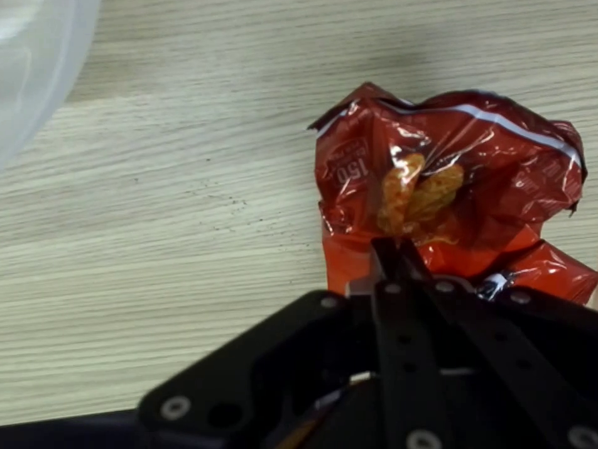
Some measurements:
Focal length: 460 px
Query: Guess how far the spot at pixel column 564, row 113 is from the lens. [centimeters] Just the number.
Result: 24.5
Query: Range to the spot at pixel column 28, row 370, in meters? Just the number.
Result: 0.324
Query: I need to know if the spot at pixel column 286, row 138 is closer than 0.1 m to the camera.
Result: No.
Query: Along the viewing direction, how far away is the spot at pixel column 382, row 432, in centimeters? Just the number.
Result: 7.5
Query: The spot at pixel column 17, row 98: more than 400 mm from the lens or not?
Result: No.
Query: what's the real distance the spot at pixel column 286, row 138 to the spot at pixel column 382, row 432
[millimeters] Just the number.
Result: 193
